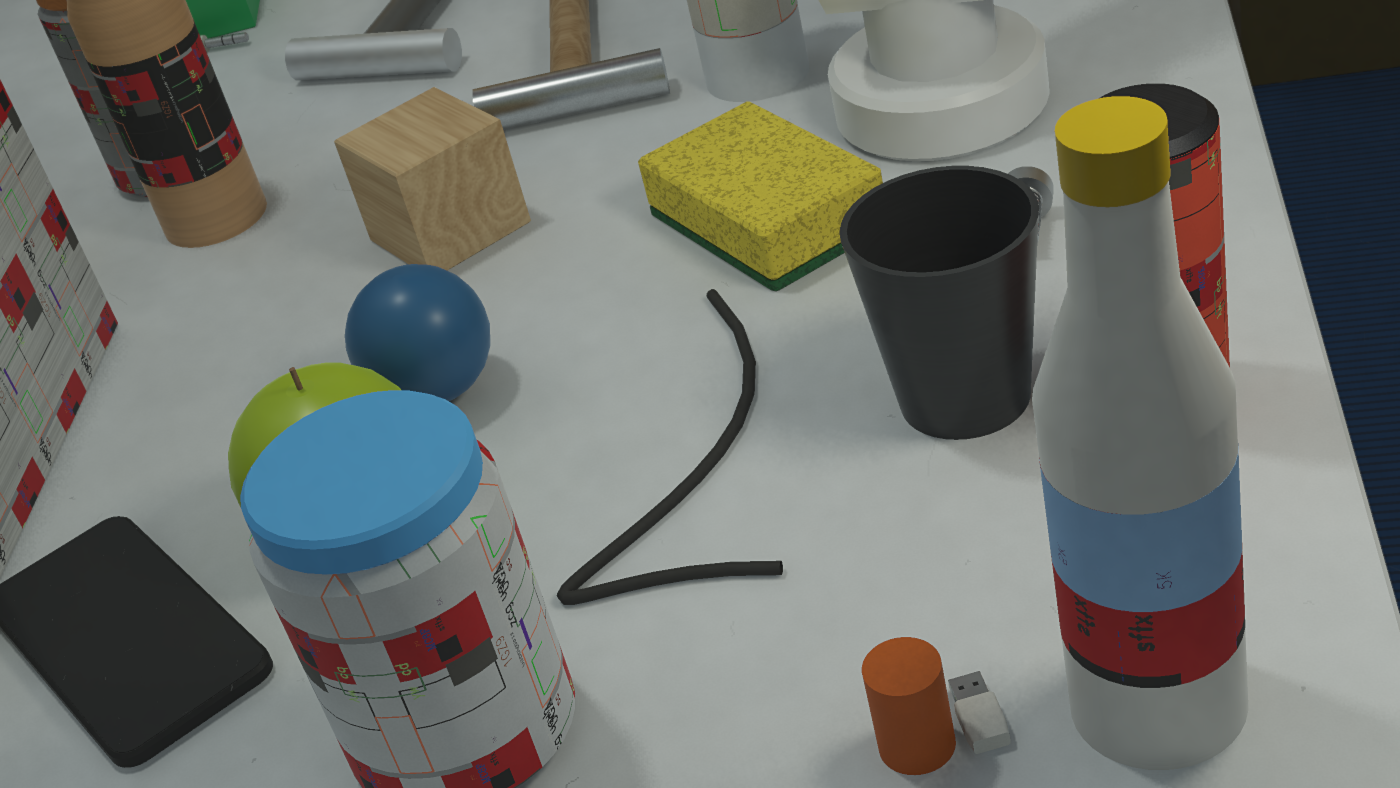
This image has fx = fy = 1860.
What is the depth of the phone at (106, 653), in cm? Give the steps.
Actual size ≈ 7.2 cm
Edge pixels: (57, 695), (193, 580)
Size in pixels = sqrt((193 - 57)^2 + (695 - 580)^2) = 178 px
Depth = focal length * actual size / size in pixels = 1860 * 7.2 / 178 = 75.2 cm
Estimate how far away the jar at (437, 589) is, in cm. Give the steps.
Actual size ≈ 8.5 cm
Edge pixels: (291, 642), (528, 558)
Size in pixels = sqrt((528 - 291)^2 + (642 - 558)^2) = 251 px
Depth = focal length * actual size / size in pixels = 1860 * 8.5 / 251 = 63.0 cm
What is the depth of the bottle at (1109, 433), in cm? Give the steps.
Actual size ≈ 5.8 cm
Edge pixels: (1037, 437), (1236, 428)
Size in pixels = sqrt((1236 - 1037)^2 + (437 - 428)^2) = 199 px
Depth = focal length * actual size / size in pixels = 1860 * 5.8 / 199 = 54.2 cm
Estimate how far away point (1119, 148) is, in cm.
49.6
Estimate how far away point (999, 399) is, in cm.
76.3
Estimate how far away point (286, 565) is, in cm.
60.4
